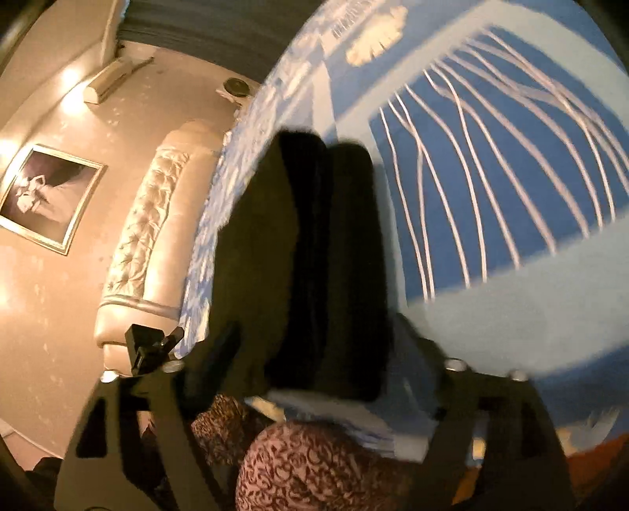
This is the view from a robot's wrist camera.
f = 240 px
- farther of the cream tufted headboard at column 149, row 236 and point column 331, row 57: cream tufted headboard at column 149, row 236
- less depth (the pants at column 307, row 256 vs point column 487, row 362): point column 487, row 362
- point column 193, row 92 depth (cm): 211
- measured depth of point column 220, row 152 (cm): 173
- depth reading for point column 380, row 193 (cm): 14
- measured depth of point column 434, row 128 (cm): 11
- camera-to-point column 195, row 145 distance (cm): 166
